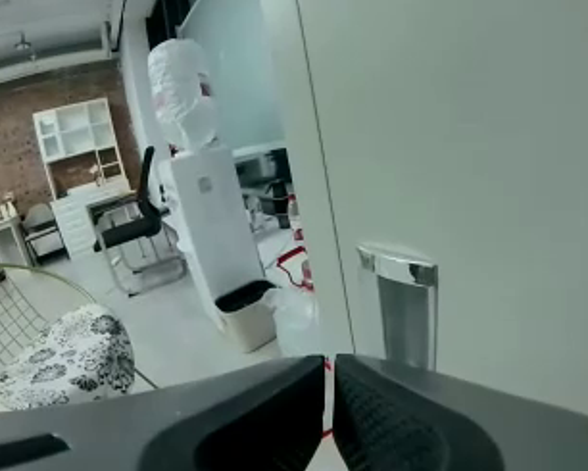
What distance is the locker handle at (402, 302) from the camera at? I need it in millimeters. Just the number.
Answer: 132
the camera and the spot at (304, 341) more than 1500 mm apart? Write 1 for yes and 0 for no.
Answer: 0
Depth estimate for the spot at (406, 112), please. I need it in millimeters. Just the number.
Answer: 92
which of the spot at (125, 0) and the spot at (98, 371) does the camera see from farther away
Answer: spot at (125, 0)
